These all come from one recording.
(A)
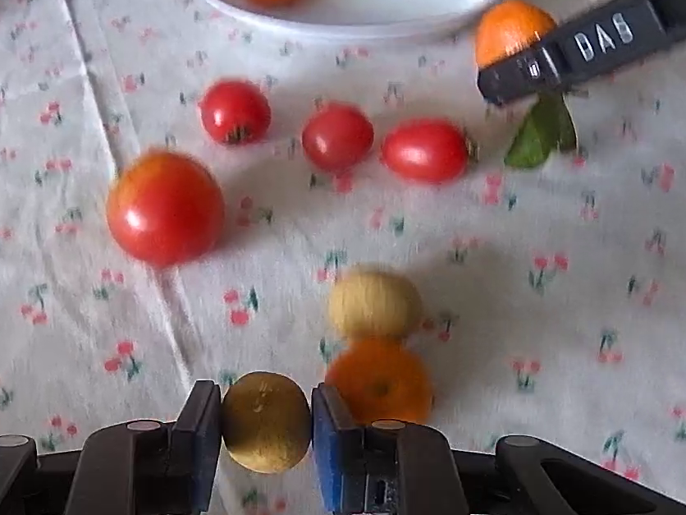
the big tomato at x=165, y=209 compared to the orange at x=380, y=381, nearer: the orange
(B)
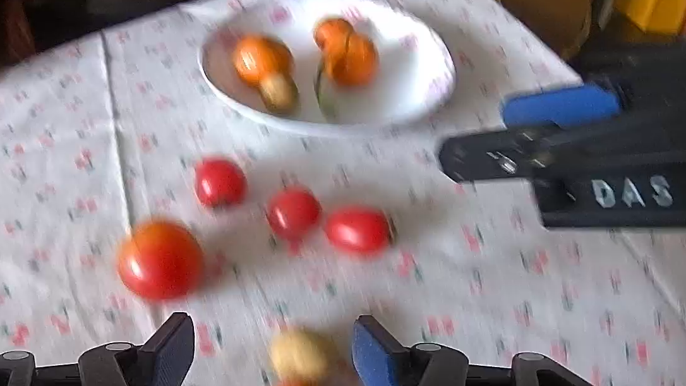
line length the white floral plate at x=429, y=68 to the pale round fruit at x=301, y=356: 9.4 inches
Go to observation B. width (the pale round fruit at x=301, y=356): 1.1 inches
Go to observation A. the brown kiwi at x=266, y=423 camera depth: 5.5 inches
